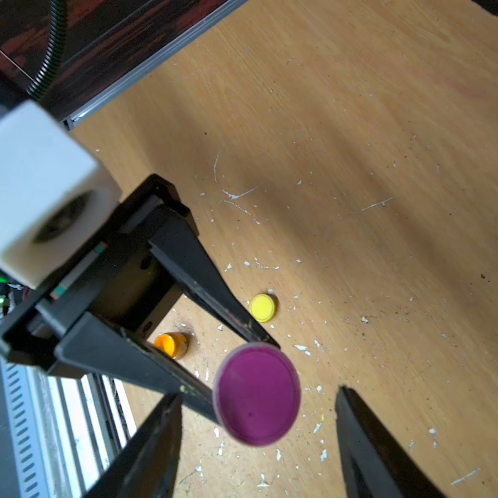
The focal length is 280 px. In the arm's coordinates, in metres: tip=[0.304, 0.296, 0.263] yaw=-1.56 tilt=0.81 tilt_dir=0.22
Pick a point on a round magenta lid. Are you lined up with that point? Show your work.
Round magenta lid: at (256, 383)
Spot straight below the gripper: (256, 402)
Gap right in the image: about 0.000 m
Gap up in the image: about 0.006 m
Image right, in the arm's axes = (cos(yaw), sin(yaw)) = (cos(-1.56), sin(-1.56)) = (0.011, -1.000)
Image up, in the arm's axes = (-sin(yaw), cos(yaw)) = (1.000, 0.011)
Move = gap right * image right + gap up * image up = 0.000 * (0.011, -1.000) + 0.006 * (1.000, 0.011) = (0.006, 0.000) m
Target = tip + move = (0.304, 0.296) + (0.006, 0.000) = (0.310, 0.296) m
Distance to move = sqrt(0.006^2 + 0.000^2) = 0.006 m
Lined up (within 0.02 m)? 0.006 < 0.02, so yes
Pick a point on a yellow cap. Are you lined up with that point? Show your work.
Yellow cap: at (262, 303)
Spot straight below the gripper: (256, 402)
Gap right in the image: about -0.042 m, after correcting for the viewing angle (in raw pixels, the point is right of the landing spot)
Gap up in the image: about 0.067 m
Image right, in the arm's axes = (cos(yaw), sin(yaw)) = (cos(-1.56), sin(-1.56)) = (0.011, -1.000)
Image up, in the arm's axes = (-sin(yaw), cos(yaw)) = (1.000, 0.011)
Move = gap right * image right + gap up * image up = -0.042 * (0.011, -1.000) + 0.067 * (1.000, 0.011) = (0.067, 0.043) m
Target = tip + move = (0.304, 0.296) + (0.067, 0.043) = (0.371, 0.339) m
Distance to move = sqrt(0.067^2 + 0.043^2) = 0.080 m
Lined up (within 0.02 m)? 0.080 >= 0.02, so no
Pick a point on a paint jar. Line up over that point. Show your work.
Paint jar: at (173, 343)
Spot straight below the gripper: (256, 402)
Gap right in the image: about -0.152 m
Gap up in the image: about 0.021 m
Image right, in the arm's axes = (cos(yaw), sin(yaw)) = (cos(-1.56), sin(-1.56)) = (0.011, -1.000)
Image up, in the arm's axes = (-sin(yaw), cos(yaw)) = (1.000, 0.011)
Move = gap right * image right + gap up * image up = -0.152 * (0.011, -1.000) + 0.021 * (1.000, 0.011) = (0.019, 0.152) m
Target = tip + move = (0.304, 0.296) + (0.019, 0.152) = (0.323, 0.448) m
Distance to move = sqrt(0.019^2 + 0.152^2) = 0.153 m
Lined up to begin with (within 0.02 m)? 0.153 >= 0.02, so no
